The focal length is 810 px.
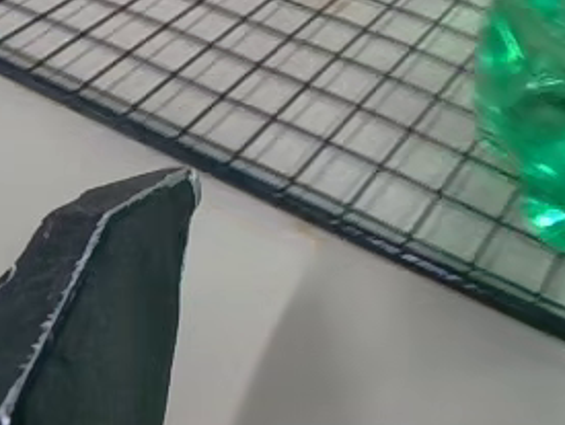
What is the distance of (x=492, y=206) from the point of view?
161 millimetres

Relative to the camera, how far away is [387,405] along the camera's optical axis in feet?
0.450

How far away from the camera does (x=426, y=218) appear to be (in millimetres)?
160

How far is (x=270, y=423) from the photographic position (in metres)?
0.135

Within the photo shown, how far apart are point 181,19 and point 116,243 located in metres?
0.138

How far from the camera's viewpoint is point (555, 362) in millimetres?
141

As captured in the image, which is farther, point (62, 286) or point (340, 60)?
point (340, 60)

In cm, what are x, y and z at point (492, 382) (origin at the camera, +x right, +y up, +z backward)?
(3.6, -2.9, -13.9)

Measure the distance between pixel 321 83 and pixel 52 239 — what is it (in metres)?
0.123

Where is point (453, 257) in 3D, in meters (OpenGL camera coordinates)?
(0.032, -0.009, -0.153)

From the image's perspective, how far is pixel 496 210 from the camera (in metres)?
0.160

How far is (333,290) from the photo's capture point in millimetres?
152

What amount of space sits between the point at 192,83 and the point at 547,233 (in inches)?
3.47

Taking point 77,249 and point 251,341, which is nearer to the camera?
point 77,249

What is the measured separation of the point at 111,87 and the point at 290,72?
0.041 meters

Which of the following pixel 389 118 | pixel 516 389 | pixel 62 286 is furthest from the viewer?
pixel 389 118

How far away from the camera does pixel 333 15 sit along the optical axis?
212 mm

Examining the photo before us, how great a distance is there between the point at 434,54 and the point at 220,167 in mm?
67

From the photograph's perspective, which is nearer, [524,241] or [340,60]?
[524,241]

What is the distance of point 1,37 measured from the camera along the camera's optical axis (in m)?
0.199

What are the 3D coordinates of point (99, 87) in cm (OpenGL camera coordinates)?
(-4.1, 2.9, -18.7)

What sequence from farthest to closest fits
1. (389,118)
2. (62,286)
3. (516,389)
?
(389,118), (516,389), (62,286)
